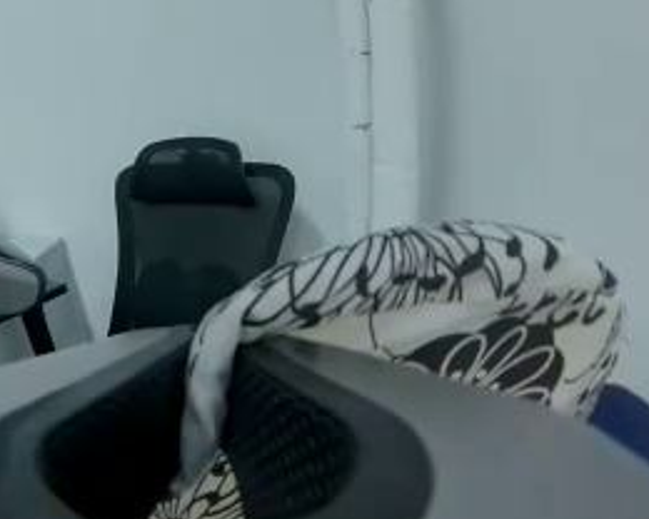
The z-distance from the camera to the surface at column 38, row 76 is 857 mm.
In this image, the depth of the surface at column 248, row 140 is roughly 1115 mm.
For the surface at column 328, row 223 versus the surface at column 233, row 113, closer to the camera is the surface at column 233, row 113.
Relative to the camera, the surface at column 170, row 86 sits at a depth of 995 mm.
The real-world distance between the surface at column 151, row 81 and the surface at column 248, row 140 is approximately 367 mm.
